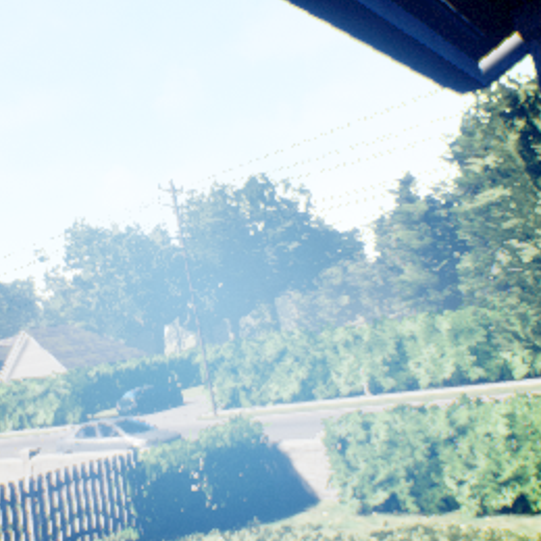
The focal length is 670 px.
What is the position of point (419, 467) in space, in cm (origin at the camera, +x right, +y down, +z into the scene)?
(240, 336, 1227)

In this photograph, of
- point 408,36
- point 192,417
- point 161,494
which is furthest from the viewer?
point 192,417

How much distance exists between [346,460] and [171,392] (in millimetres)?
31342

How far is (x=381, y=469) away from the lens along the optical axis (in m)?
12.6

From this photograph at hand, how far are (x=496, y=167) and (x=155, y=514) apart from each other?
826 centimetres

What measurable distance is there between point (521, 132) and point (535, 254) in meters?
1.96

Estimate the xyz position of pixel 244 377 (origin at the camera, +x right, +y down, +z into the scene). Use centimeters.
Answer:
(-164, 544, 3453)

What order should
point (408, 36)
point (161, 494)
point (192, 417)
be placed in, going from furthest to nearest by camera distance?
1. point (192, 417)
2. point (161, 494)
3. point (408, 36)

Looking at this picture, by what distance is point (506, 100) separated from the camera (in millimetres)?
11064

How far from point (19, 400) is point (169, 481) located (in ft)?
122

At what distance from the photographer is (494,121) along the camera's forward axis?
1163 cm

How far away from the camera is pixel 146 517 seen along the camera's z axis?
12592 mm

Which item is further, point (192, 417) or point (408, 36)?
point (192, 417)

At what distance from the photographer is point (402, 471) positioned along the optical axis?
1244cm

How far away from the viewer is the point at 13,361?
59.2 meters

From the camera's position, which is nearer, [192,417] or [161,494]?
[161,494]

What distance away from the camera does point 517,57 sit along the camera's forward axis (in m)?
4.14

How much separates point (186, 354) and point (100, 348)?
817 cm

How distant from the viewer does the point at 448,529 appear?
10.0 metres

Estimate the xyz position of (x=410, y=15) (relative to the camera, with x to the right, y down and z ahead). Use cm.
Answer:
(63, -121, 327)

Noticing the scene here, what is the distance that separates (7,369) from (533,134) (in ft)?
189

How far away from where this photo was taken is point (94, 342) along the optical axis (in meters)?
61.2
